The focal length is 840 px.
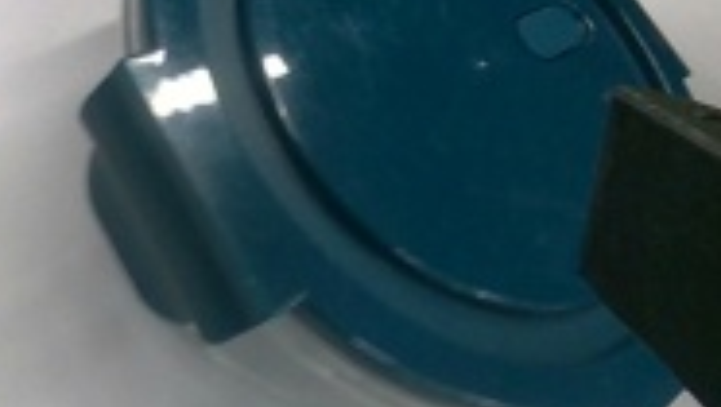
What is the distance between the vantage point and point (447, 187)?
0.165 meters

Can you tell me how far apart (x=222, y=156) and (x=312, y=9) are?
4.1 centimetres

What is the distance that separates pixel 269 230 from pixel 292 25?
4.3cm

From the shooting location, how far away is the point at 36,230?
0.187 meters

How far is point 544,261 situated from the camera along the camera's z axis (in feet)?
0.563

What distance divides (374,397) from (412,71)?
65 mm

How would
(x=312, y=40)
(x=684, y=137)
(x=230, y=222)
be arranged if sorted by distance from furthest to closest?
(x=312, y=40), (x=230, y=222), (x=684, y=137)

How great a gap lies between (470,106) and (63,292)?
9.8cm

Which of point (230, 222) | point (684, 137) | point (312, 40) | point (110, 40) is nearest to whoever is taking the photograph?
point (684, 137)

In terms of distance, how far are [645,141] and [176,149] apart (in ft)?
0.237

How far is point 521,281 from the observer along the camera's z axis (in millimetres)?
166

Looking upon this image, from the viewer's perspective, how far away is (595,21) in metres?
0.218

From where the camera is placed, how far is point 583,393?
16.4cm

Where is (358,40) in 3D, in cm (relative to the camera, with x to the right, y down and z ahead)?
(-0.1, -3.2, 16.8)

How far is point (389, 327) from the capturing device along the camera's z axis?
14.5cm

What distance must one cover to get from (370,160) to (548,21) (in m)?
0.074

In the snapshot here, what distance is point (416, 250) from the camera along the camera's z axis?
0.506 feet

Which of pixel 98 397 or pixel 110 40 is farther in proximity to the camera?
pixel 110 40

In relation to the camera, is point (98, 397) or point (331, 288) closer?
point (331, 288)

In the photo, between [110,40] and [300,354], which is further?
[110,40]

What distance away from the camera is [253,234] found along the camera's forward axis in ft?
0.453

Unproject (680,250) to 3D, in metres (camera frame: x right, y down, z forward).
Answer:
(0.033, 0.005, 0.096)

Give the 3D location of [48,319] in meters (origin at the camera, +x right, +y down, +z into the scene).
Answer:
(-0.069, 0.026, 0.180)
